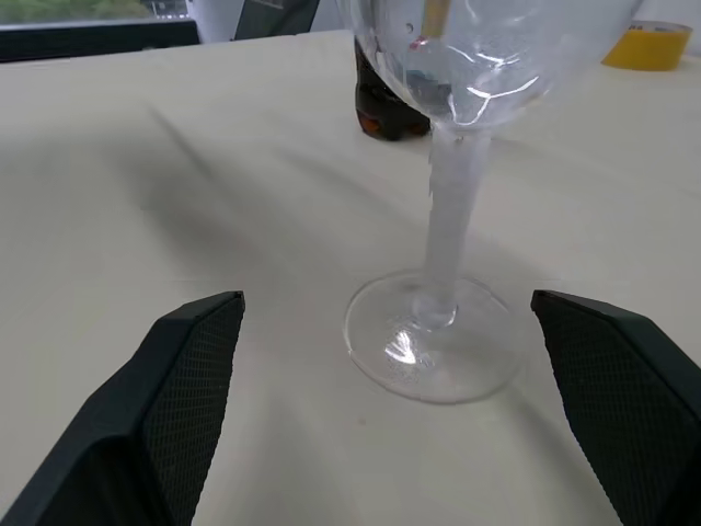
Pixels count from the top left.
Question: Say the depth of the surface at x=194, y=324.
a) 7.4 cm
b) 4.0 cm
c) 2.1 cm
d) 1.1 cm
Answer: a

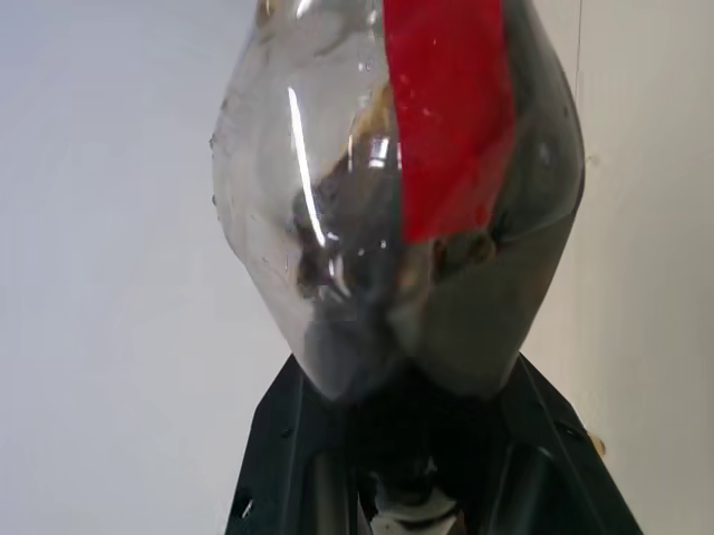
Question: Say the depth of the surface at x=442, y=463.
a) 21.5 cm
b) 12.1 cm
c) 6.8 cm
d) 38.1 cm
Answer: c

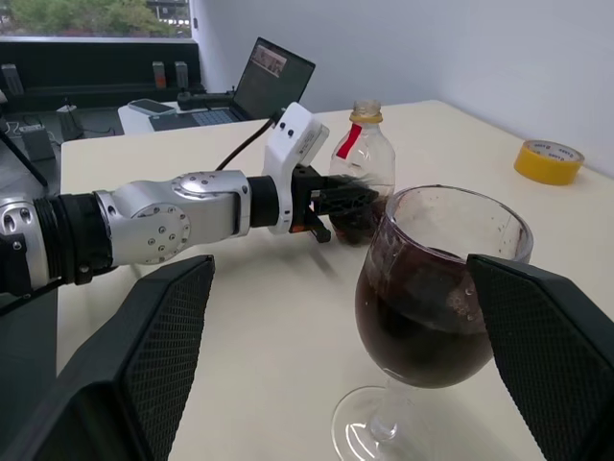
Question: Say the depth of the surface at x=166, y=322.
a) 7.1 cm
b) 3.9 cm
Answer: a

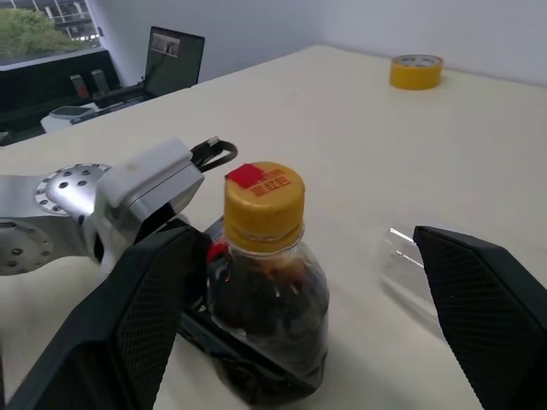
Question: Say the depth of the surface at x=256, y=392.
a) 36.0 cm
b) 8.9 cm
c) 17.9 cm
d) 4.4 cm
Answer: c

